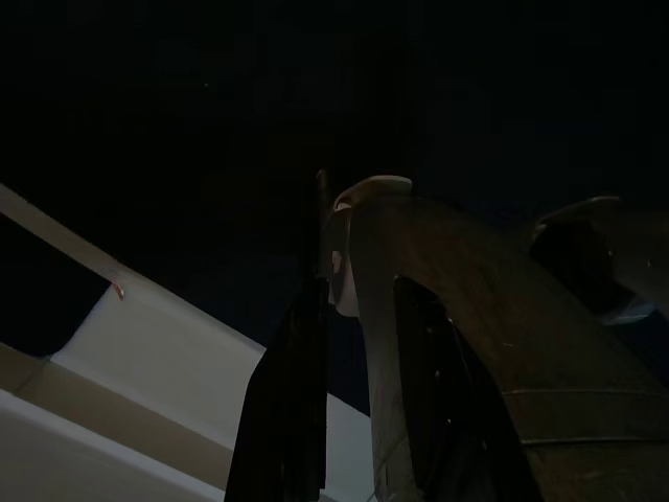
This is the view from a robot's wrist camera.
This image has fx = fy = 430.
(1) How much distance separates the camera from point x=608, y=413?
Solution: roughly 4.5 inches
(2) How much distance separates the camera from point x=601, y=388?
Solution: roughly 4.8 inches
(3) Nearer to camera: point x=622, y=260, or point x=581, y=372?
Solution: point x=581, y=372
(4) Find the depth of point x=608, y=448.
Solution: roughly 4.2 inches
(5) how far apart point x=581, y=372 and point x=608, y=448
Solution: roughly 0.9 inches
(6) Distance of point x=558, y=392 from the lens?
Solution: roughly 4.6 inches
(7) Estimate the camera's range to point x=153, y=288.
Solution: roughly 23.6 inches
